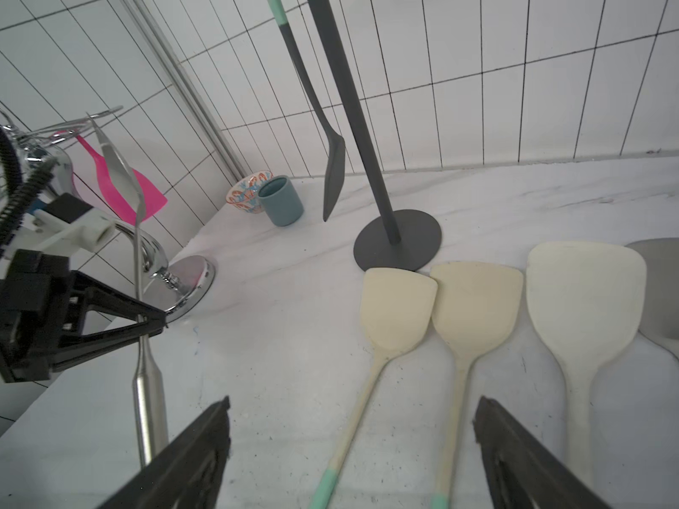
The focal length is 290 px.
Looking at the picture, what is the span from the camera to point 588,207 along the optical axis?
363 millimetres

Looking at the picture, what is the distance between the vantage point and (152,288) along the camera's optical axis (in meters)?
0.585

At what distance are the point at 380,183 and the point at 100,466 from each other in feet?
1.636

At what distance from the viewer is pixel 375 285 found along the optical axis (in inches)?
13.99

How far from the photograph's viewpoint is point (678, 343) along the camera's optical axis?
0.752ft

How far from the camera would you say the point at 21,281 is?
0.683ft

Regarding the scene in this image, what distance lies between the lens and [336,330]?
383 millimetres

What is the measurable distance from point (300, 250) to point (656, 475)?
1.563 feet

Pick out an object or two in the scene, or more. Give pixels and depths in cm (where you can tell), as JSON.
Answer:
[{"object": "blue cup", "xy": [281, 200], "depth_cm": 56.0}, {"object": "dark grey spatula", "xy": [334, 177], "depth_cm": 36.9}, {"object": "kitchen utensil rack", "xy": [366, 132], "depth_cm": 33.5}, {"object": "steel utensil", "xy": [147, 397]}]

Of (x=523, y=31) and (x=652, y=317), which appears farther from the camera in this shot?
(x=523, y=31)

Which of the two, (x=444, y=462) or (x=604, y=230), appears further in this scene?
(x=604, y=230)

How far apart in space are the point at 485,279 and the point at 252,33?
0.602 m

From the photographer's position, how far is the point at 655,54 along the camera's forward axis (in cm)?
32.7

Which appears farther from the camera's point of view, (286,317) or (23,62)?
(23,62)

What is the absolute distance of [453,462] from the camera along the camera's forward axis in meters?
0.243

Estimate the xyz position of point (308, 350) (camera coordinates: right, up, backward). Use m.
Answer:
(-0.040, -0.118, -0.378)

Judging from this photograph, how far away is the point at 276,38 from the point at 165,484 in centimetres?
65.8

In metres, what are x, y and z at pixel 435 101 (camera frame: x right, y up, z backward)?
(0.169, 0.250, -0.491)
